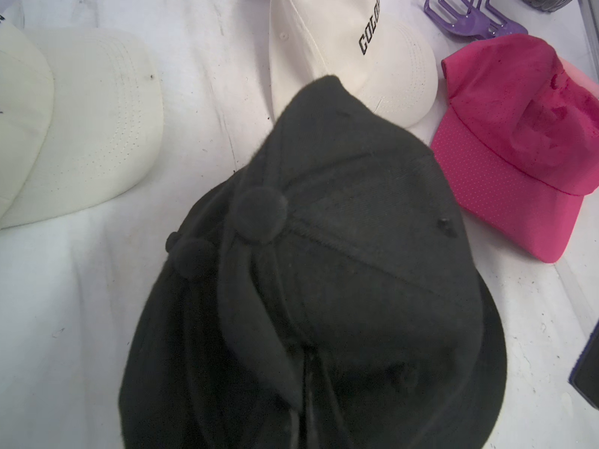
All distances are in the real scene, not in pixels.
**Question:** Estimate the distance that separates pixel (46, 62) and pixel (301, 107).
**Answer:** 23.6 centimeters

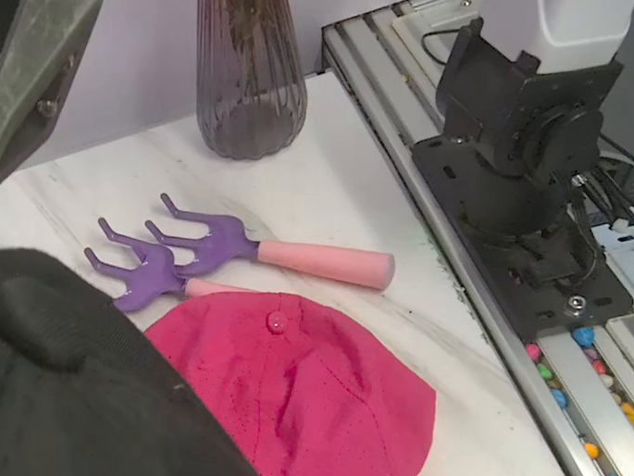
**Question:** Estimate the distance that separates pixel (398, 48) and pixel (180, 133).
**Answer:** 23.7 centimeters

